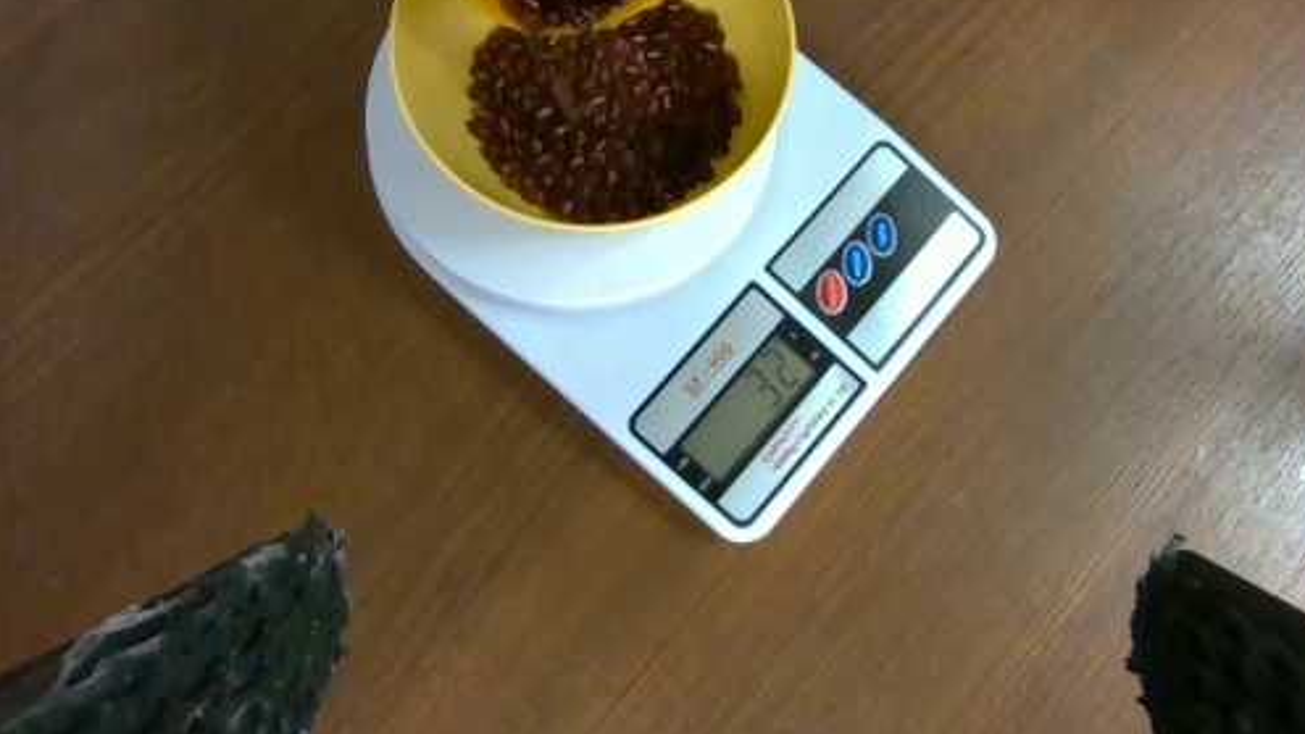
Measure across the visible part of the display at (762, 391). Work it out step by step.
Physical span ≈ 5.2 cm
Endpoints: (700, 464), (797, 352)
Apparent span = √((797 - 700)² + (464 - 352)²) = 148 px
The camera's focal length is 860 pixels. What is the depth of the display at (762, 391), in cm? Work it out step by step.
Distance from the camera = focal length · physical span / apparent span = 860 · 5.2 / 148 = 30.2 cm
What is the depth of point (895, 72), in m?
0.35
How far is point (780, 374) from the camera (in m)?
0.31
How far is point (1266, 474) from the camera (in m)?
0.33
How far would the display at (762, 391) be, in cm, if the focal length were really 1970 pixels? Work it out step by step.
Distance from the camera = focal length · physical span / apparent span = 1970 · 5.2 / 148 = 69.2 cm
